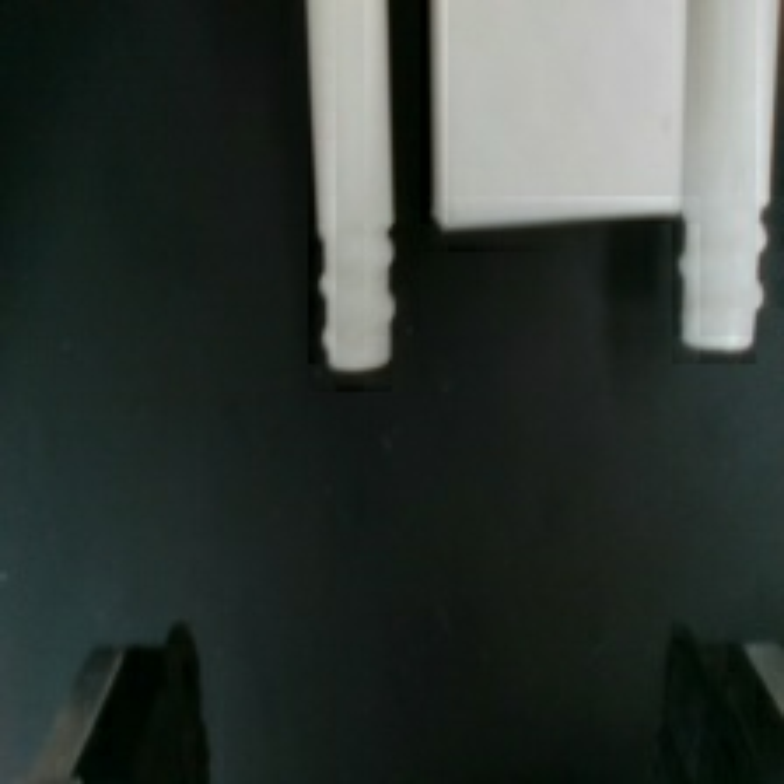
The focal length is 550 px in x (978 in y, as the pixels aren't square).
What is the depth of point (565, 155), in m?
0.09
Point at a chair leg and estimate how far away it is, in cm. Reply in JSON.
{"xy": [348, 40], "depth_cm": 9.9}
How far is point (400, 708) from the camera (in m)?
0.14
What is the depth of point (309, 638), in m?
0.13
